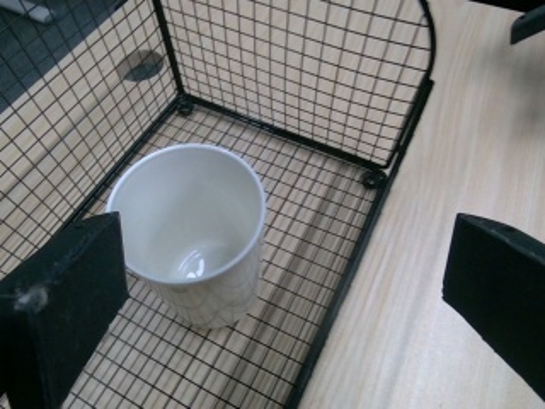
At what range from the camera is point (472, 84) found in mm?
366

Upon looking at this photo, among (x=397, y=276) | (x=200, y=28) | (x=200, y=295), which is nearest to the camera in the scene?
(x=200, y=295)

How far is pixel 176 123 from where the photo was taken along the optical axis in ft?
1.09

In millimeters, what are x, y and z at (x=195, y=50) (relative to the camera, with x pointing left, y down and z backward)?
(83, -164, -390)

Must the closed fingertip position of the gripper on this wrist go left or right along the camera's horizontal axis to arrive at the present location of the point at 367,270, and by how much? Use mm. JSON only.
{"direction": "right", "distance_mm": 64}

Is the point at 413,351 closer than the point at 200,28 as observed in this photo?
Yes

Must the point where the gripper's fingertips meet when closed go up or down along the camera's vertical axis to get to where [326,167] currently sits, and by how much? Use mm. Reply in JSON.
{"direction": "up", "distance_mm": 38}

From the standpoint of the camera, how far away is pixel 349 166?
31.1 cm

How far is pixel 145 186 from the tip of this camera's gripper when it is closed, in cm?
10.0

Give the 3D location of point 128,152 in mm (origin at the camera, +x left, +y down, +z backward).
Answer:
(123, -44, -310)

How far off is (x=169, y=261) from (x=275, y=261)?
0.07m

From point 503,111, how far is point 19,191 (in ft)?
1.41

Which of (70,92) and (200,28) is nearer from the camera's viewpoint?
(70,92)

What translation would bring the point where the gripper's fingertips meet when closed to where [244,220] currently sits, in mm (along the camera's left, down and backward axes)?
(21, 2, -114)

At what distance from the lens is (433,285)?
263mm

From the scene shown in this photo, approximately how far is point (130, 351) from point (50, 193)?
14.9 cm

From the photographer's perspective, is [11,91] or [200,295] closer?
[200,295]

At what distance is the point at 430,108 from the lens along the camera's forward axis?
1.146 feet

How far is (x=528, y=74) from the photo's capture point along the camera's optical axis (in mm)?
374

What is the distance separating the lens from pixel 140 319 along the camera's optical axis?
0.24 m

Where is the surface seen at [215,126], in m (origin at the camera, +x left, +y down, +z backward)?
(0.052, -0.070, -0.331)

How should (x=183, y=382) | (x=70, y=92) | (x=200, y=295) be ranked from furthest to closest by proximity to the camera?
(x=70, y=92) > (x=183, y=382) > (x=200, y=295)

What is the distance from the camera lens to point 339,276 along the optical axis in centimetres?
26.3

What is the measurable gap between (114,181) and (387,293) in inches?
9.03

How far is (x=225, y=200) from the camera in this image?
0.22m

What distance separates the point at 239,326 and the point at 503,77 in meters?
0.35

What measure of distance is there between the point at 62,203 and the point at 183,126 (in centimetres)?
12.1
